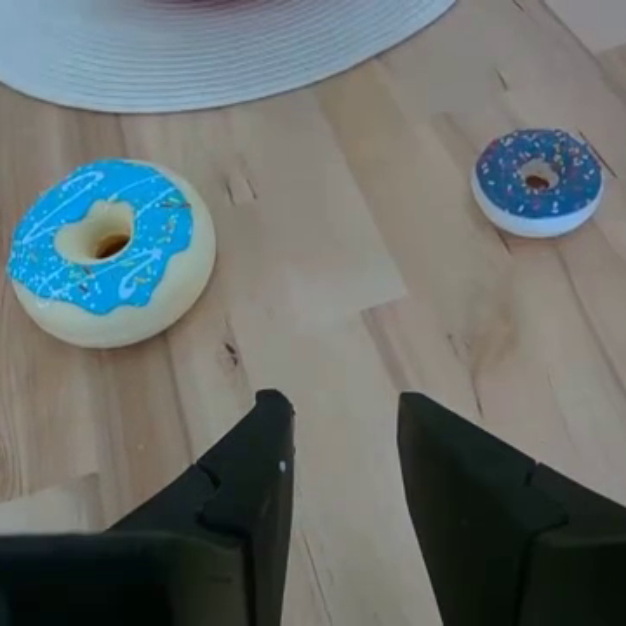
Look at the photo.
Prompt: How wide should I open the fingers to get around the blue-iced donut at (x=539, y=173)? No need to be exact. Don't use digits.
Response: five centimetres

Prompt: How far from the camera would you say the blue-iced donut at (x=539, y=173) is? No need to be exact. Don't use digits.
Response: twenty-two centimetres

